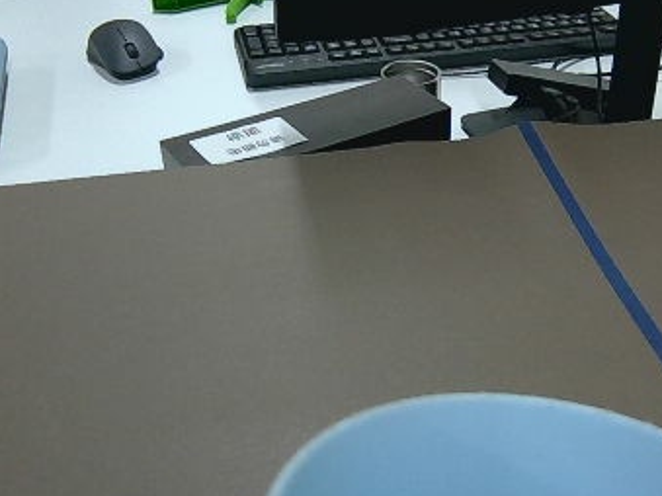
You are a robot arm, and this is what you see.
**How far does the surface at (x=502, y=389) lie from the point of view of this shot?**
about 16.9 in

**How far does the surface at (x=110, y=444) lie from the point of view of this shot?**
about 16.5 in

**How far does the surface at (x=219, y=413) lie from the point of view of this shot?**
about 16.9 in

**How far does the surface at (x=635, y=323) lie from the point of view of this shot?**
about 18.2 in

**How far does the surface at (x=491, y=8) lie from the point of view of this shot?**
about 28.1 in

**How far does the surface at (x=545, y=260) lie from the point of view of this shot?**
about 20.1 in

